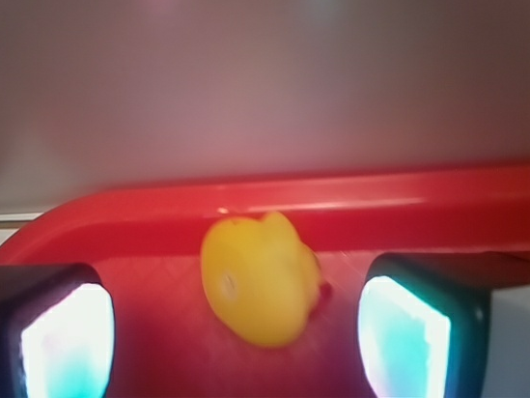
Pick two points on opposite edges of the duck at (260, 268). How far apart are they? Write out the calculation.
Actual span ≈ 3.2 cm
Opposite edges: (254, 219), (270, 347)
Span in the image = √((270 - 254)² + (347 - 219)²) = 129 px
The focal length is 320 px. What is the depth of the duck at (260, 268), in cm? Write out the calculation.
Depth = focal length · actual span / span in the image = 320 · 3.2 / 129 = 7.9 cm
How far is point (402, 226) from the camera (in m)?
0.09
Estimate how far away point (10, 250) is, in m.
0.10
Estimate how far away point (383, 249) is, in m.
0.09
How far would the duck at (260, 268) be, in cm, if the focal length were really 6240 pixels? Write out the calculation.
Depth = focal length · actual span / span in the image = 6240 · 3.2 / 129 = 154.8 cm
